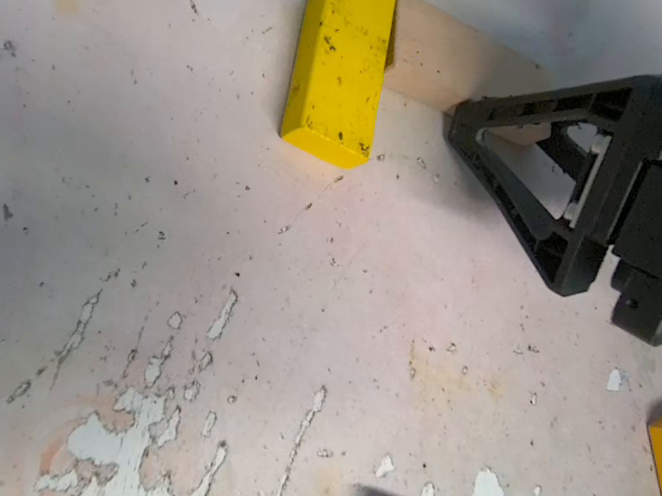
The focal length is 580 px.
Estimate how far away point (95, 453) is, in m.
0.162
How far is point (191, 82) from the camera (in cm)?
18.7
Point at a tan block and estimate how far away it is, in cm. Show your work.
Location: (434, 57)
Edge pixels: (437, 109), (480, 32)
Span in the image = √((480 - 437)² + (109 - 32)²) = 88 px
Real span ≈ 3.3 cm
Distance from the camera = focal length × real span / span in the image = 580 × 3.3 / 88 = 21.8 cm
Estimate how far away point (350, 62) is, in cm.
20.3
